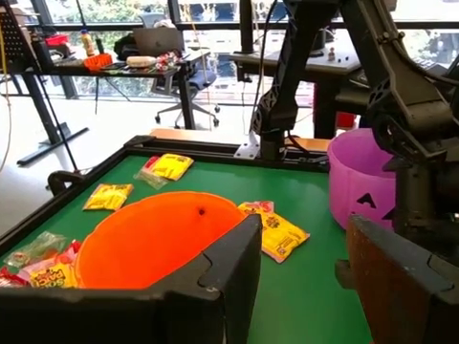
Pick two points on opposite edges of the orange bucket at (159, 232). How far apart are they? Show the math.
Physical size ≈ 16.9 cm
Opposite edges: (79, 281), (218, 196)
Size in the image = √((218 - 79)² + (281 - 196)²) = 163 px
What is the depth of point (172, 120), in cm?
322.5
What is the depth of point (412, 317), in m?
0.06
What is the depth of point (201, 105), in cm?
337.8
